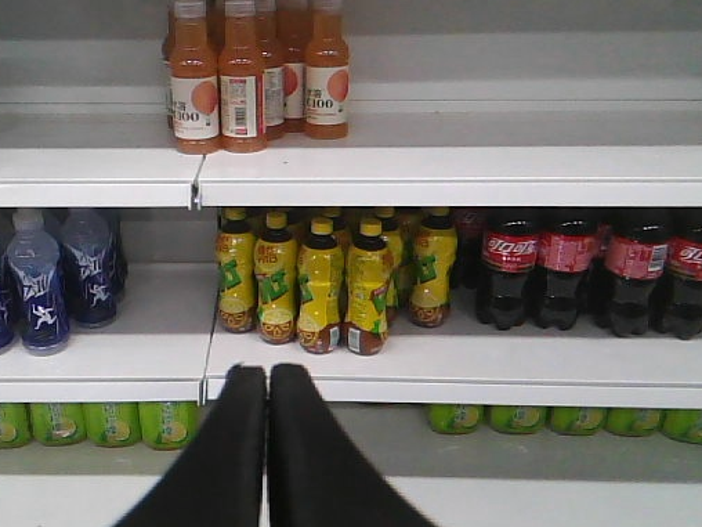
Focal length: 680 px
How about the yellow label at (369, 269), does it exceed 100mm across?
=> no
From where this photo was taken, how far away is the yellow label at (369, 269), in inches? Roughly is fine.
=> 37
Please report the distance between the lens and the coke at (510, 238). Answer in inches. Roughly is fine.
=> 39
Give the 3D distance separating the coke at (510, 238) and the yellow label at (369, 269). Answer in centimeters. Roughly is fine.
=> 22
